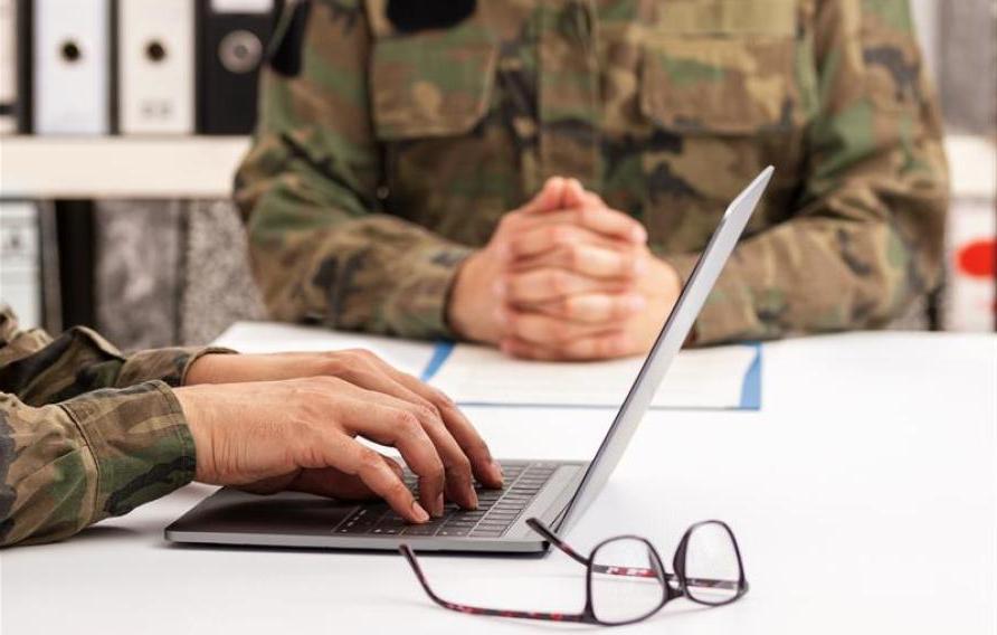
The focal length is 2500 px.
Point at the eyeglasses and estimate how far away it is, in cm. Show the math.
Location: (634, 575)
Endpoints: (426, 591), (741, 565)
Size in pixels = √((741 − 426)² + (591 − 565)²) = 316 px
Real size ≈ 14.8 cm
Depth = focal length × real size ÷ size in pixels = 2500 × 14.8 ÷ 316 = 117.1 cm
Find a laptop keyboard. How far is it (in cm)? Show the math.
Location: (456, 518)
Endpoints: (333, 531), (557, 466)
Size in pixels = √((557 − 333)² + (531 − 466)²) = 233 px
Real size ≈ 12.0 cm
Depth = focal length × real size ÷ size in pixels = 2500 × 12.0 ÷ 233 = 128.8 cm
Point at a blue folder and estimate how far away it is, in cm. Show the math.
Location: (743, 405)
Endpoints: (421, 375), (760, 388)
Size in pixels = √((760 − 421)² + (388 − 375)²) = 339 px
Real size ≈ 23.4 cm
Depth = focal length × real size ÷ size in pixels = 2500 × 23.4 ÷ 339 = 172.6 cm
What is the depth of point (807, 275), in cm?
197.4
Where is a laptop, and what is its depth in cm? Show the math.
Location: (496, 506)
Endpoints: (183, 542), (769, 176)
Size in pixels = √((769 − 183)² + (542 − 176)²) = 691 px
Real size ≈ 35.2 cm
Depth = focal length × real size ÷ size in pixels = 2500 × 35.2 ÷ 691 = 127.4 cm
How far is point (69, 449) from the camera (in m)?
1.258
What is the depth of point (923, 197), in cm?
206.1
